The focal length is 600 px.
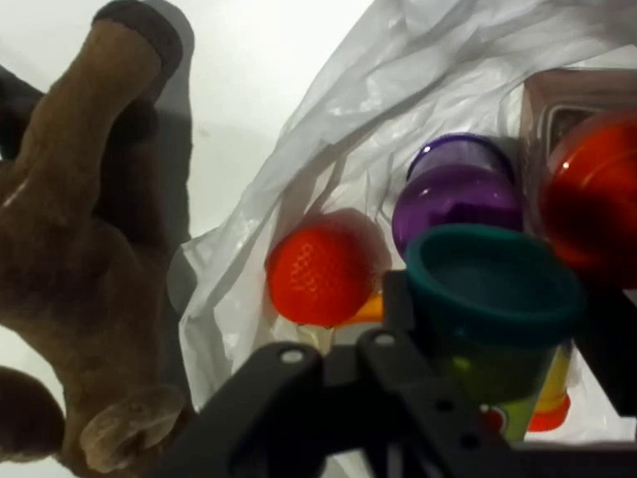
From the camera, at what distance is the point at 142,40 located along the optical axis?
238 millimetres

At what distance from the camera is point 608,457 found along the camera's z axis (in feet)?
0.295

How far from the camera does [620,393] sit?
5.16 inches

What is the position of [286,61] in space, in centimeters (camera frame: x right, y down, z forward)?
(-1.3, -7.4, 25.3)

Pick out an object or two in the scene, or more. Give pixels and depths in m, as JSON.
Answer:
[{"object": "teal-lidded tub", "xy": [497, 321], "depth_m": 0.137}]

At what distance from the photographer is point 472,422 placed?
91 millimetres

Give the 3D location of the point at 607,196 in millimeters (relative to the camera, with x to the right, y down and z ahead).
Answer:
(68, -10, 136)

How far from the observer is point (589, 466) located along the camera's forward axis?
0.291 feet

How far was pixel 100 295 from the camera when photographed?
25.0 cm

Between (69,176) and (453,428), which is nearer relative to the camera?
(453,428)

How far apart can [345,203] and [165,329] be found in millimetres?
104

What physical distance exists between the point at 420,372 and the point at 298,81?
17.2 cm

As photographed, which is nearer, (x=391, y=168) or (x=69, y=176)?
(x=69, y=176)

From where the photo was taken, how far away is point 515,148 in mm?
233

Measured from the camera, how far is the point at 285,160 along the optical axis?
211 mm

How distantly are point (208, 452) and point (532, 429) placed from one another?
0.181m

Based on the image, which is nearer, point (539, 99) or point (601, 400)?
point (539, 99)

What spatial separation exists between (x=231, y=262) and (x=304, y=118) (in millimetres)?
66
